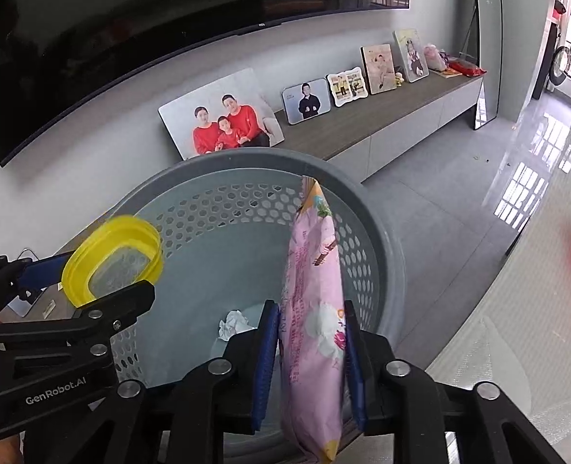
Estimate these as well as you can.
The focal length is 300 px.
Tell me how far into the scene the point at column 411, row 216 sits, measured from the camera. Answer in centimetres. about 111.4 cm
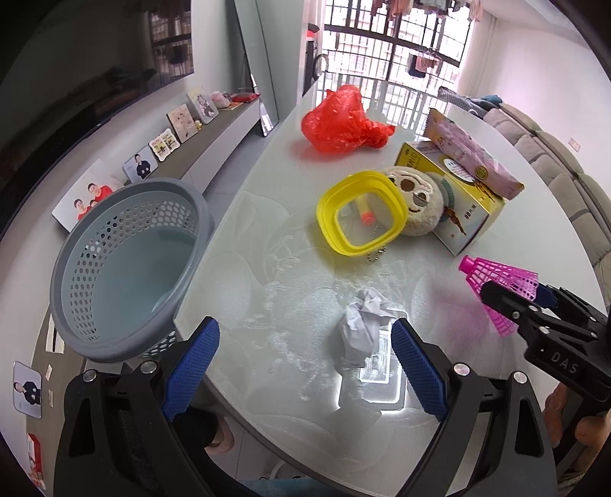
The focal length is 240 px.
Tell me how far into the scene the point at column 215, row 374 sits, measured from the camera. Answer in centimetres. about 13.4 cm
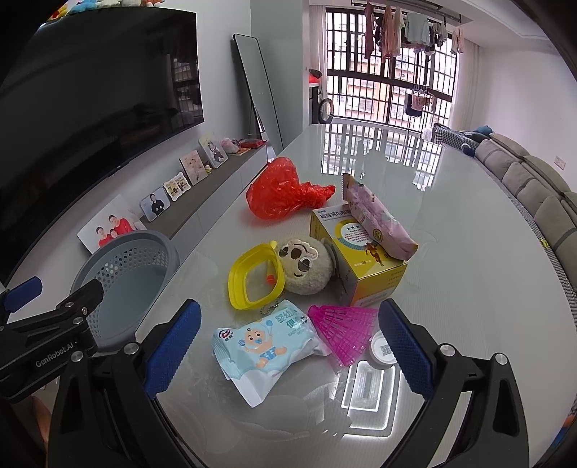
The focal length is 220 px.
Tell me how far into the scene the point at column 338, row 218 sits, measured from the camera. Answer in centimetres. about 25.7 cm
